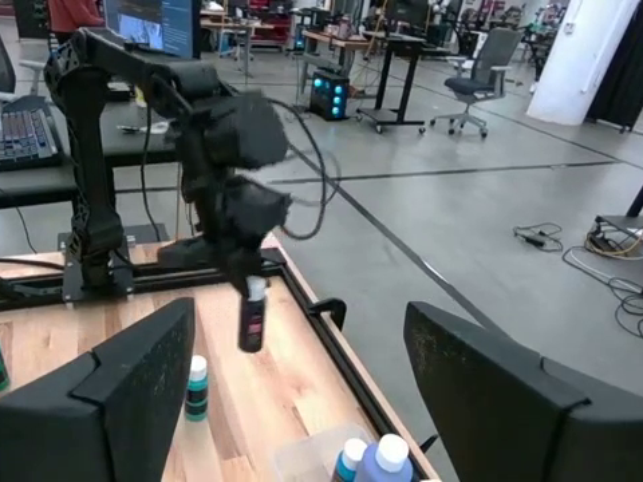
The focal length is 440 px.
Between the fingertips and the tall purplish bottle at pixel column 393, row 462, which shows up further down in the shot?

The tall purplish bottle at pixel column 393, row 462.

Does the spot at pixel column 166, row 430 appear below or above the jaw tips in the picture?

Below.

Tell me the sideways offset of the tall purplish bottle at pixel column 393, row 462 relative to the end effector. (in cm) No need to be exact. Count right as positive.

+11

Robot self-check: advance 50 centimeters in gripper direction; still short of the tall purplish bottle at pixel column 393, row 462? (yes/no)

No.

